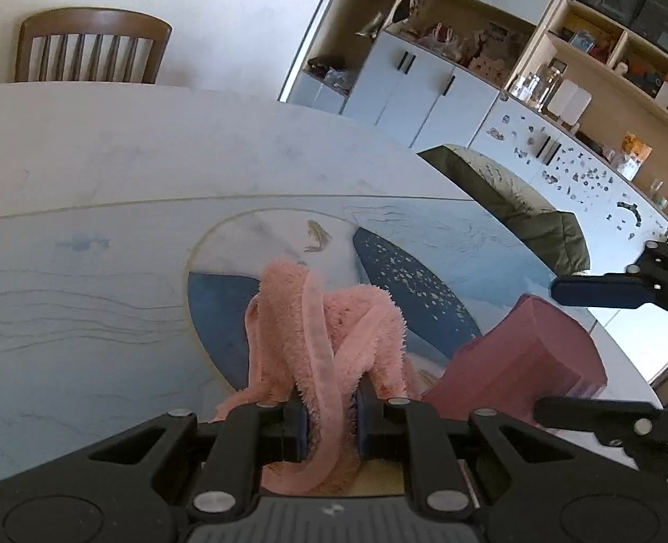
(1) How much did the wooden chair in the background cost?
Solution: Can't tell from the photo.
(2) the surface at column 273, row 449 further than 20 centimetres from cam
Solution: no
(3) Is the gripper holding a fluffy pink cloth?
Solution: Yes, a fluffy pink cloth is between its jaws.
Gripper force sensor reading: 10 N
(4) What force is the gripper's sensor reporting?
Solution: 10 N
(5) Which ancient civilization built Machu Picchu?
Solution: The Inca
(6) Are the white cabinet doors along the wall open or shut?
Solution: The white cabinet doors are shut.
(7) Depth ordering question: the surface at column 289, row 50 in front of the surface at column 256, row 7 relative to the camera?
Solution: no
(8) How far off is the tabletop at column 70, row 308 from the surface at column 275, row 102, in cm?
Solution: 53.0
